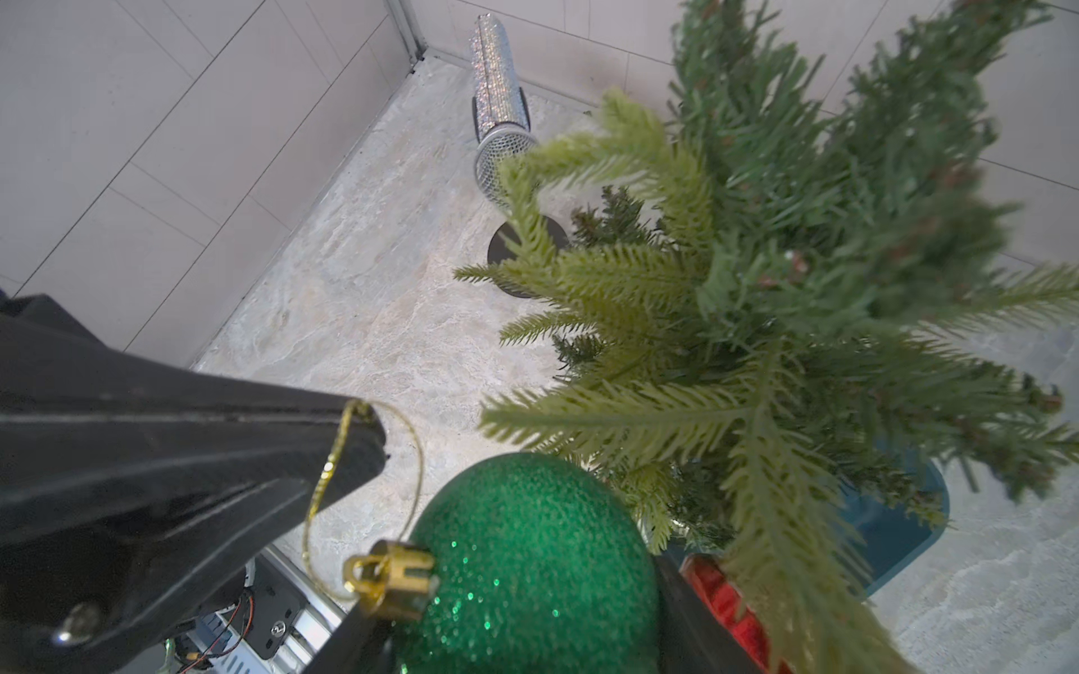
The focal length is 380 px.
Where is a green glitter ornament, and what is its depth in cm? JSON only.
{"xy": [545, 602], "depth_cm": 6.5}
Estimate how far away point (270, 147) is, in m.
0.57
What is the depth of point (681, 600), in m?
0.07
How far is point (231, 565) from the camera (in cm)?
8.5
